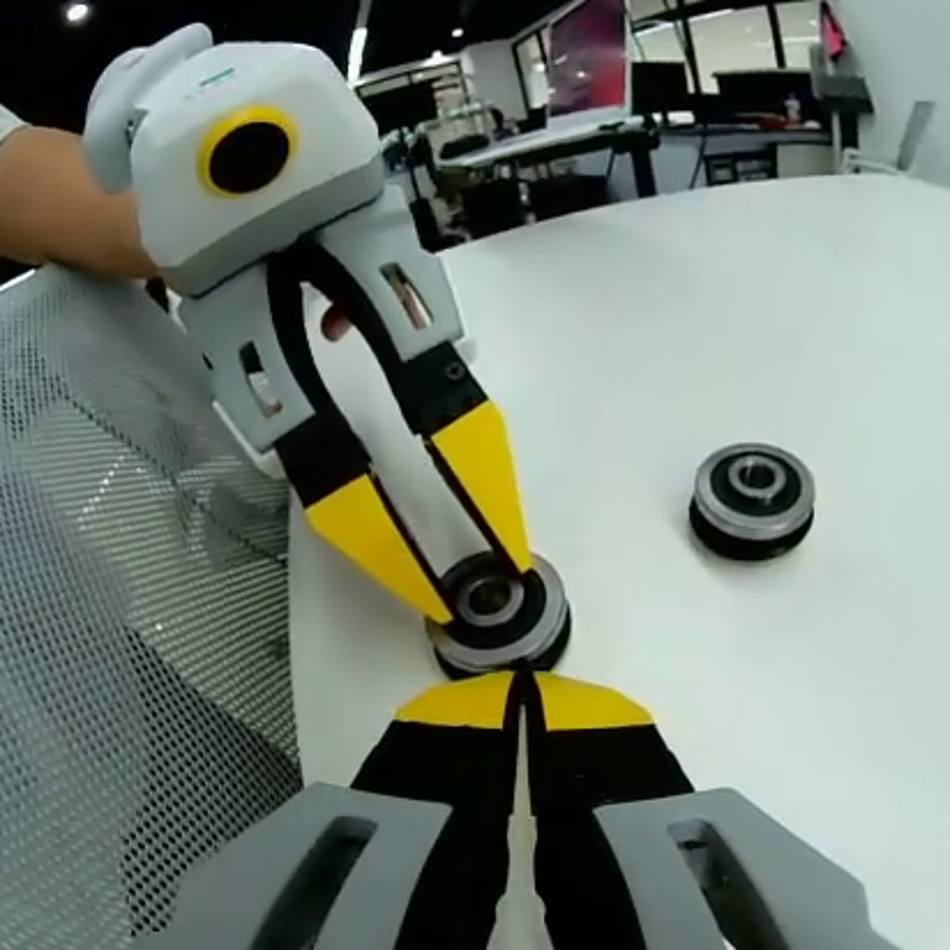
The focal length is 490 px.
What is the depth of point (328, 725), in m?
0.13
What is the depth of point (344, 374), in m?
0.33
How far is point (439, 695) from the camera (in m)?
0.09
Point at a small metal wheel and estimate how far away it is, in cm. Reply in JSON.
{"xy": [510, 621], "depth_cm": 12.8}
